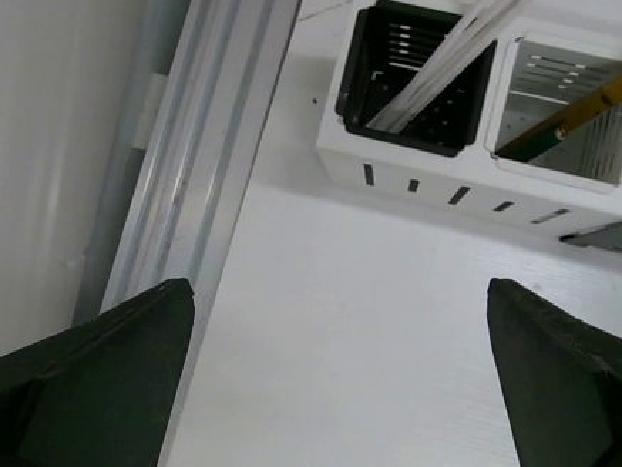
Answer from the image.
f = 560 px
Relative to the camera, point column 10, row 261 sits at a depth of 43.1 centimeters.
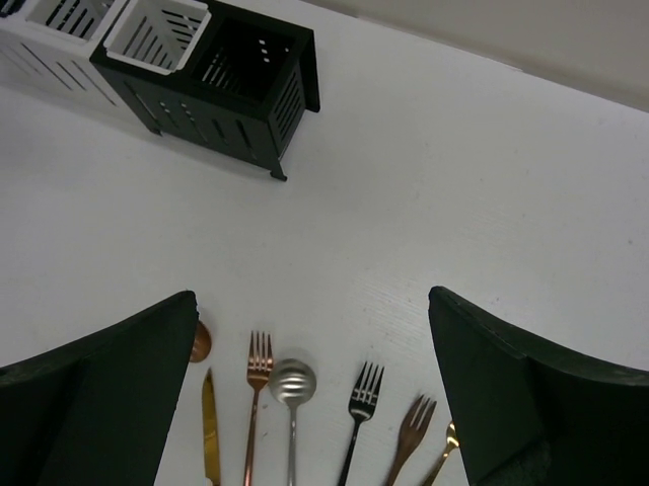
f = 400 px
Relative to the camera, point column 55, row 333 sits at a depth of 43.8 centimeters.
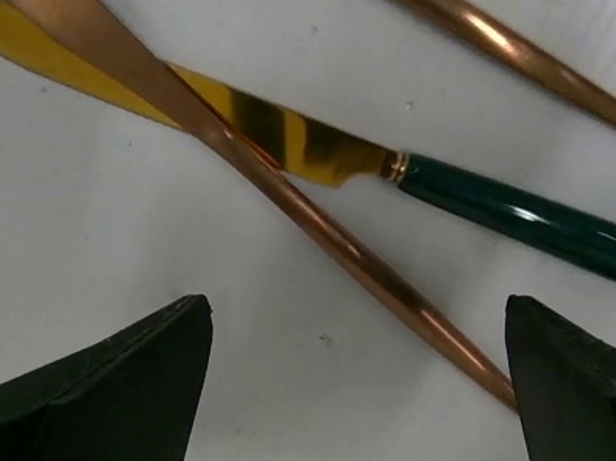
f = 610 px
Relative to the camera, point column 562, row 394 sits at a depth of 9.8 centimeters.
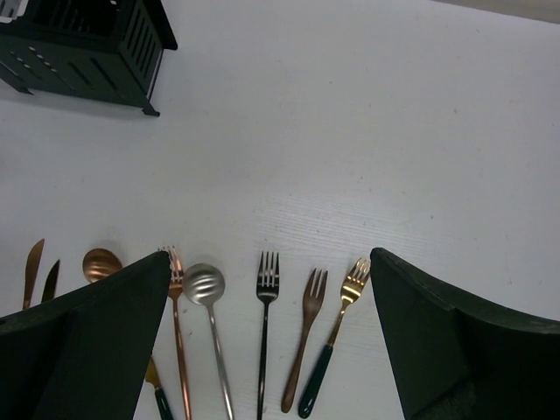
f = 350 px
Relative to the camera, point column 434, row 378 sits at a depth of 8.7 centimeters.
